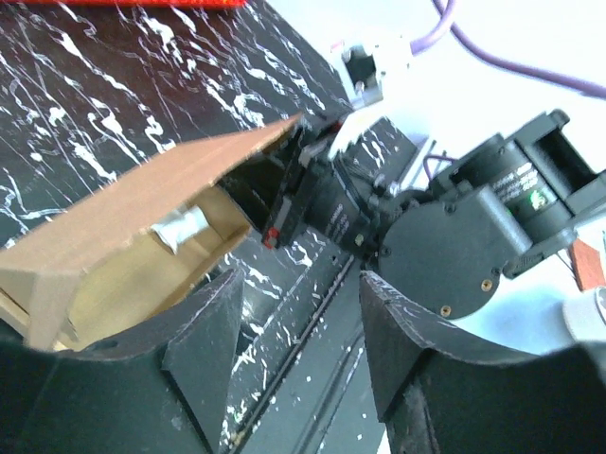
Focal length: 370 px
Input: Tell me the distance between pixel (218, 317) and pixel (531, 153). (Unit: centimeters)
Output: 21.0 cm
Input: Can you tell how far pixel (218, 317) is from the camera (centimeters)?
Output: 10.7 cm
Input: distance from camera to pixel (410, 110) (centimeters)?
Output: 70.9 cm
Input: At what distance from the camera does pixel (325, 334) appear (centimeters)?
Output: 39.2 cm
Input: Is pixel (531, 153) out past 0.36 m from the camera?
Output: no
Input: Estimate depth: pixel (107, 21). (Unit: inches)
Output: 17.3 in
